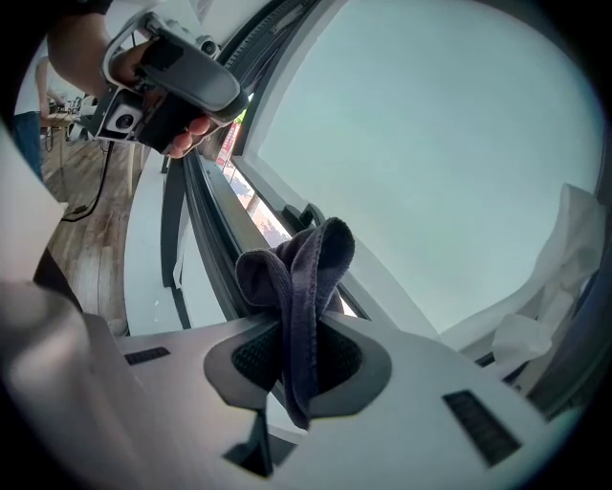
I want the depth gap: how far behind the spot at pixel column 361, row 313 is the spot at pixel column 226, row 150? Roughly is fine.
22 cm
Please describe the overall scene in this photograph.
The wide-angle view shows a gripper in the foreground near a large, pale window-like panel with a frame. At the upper left, a hand holds a grey and black device, and beyond it there is a wooden floor and part of another person.
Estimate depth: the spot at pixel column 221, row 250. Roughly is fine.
17 cm
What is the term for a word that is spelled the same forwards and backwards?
Such a word is called a palindrome.
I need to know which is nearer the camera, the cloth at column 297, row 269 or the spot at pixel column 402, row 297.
the cloth at column 297, row 269
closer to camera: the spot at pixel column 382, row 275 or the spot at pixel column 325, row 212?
the spot at pixel column 382, row 275
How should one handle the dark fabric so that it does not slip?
One should pinch a thick fold of the fabric firmly and move it slowly and steadily.
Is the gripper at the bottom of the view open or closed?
The gripper is closed on the item between its jaws.
